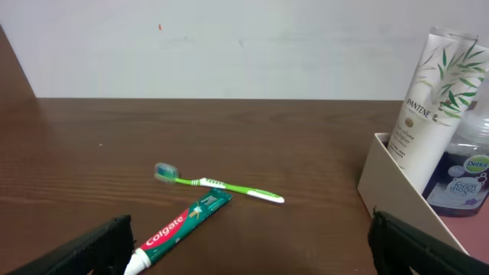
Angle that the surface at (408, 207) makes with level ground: 88 deg
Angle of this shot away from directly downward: 58 deg
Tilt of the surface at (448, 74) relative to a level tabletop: 78 deg
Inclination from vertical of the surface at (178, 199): 90 deg
